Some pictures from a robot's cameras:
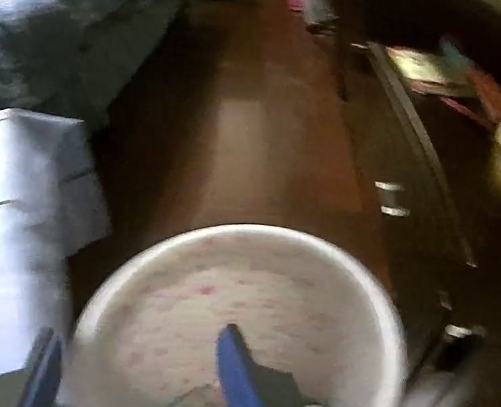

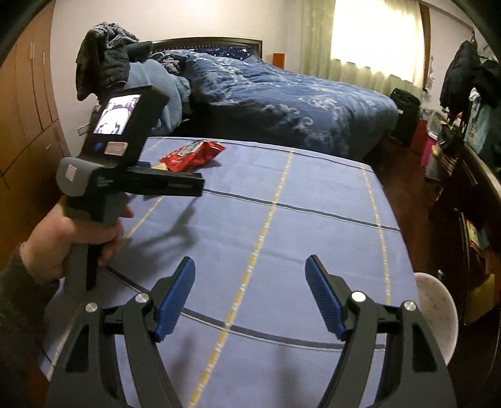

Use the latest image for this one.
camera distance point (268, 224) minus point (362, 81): -72.4 inches
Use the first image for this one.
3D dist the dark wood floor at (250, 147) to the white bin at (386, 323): 38.6 inches
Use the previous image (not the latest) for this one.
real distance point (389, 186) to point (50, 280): 25.0 inches
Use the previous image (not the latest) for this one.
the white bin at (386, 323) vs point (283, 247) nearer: The white bin at (386, 323)
